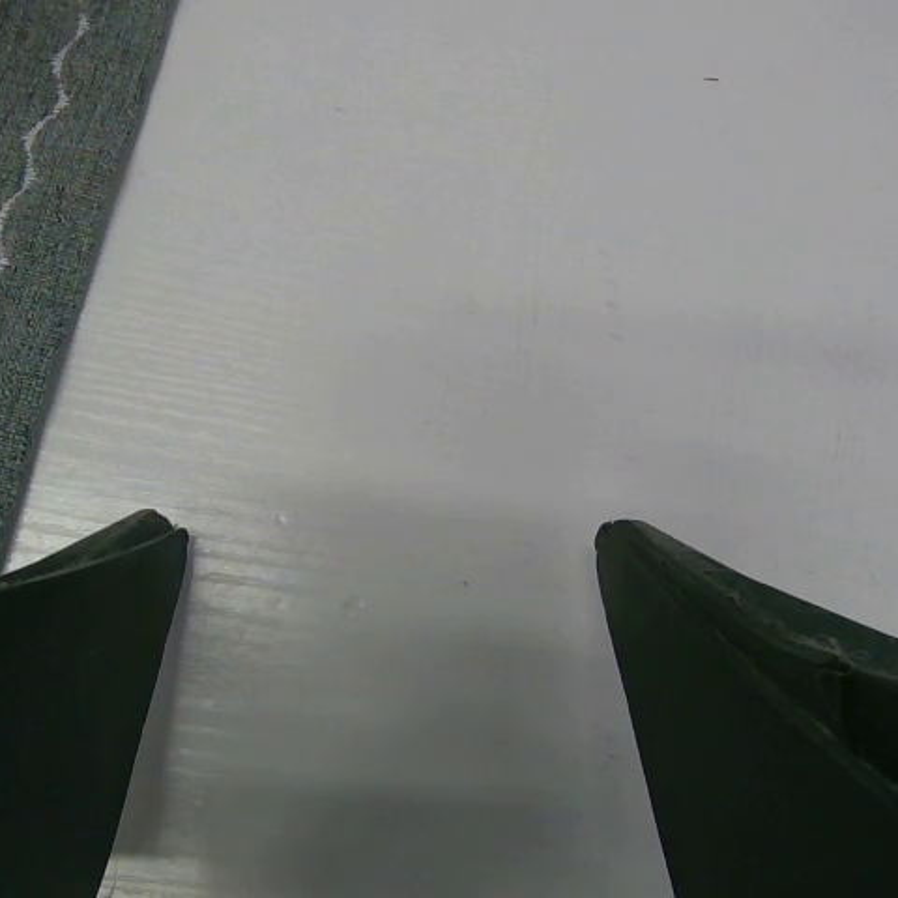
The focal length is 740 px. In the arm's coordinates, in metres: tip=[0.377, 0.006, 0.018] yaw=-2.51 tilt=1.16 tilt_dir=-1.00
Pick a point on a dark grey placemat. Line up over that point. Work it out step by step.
Dark grey placemat: at (2, 131)
Spot straight below the gripper: (381, 542)
Gap right in the image ≈ -0.092 m
Gap up in the image ≈ 0.096 m
Image right, in the arm's axes = (cos(yaw), sin(yaw)) = (cos(-2.51), sin(-2.51)) = (-0.807, -0.590)
Image up, in the arm's axes = (-sin(yaw), cos(yaw)) = (0.590, -0.807)
Move = gap right × image right + gap up × image up = -0.092 × (-0.807, -0.590) + 0.096 × (0.590, -0.807) = (0.131, -0.023) m
Target = tip + move = (0.377, 0.006) + (0.131, -0.023) = (0.508, -0.017) m
Length of the move = √(0.131² + (-0.023)²) = 0.133 m
Lined up before the move (within 0.02 m)? 0.133 ≥ 0.02, so no
